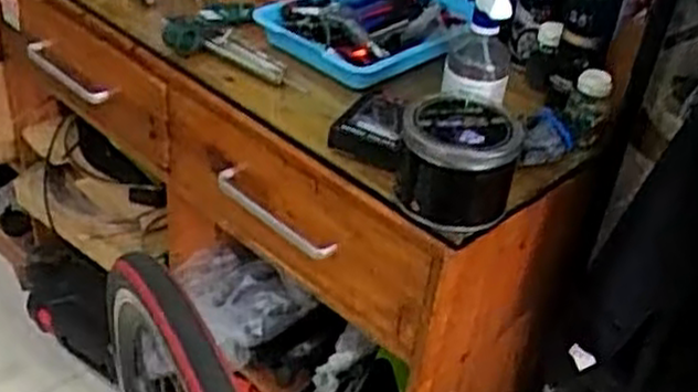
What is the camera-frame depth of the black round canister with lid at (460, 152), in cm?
95.1
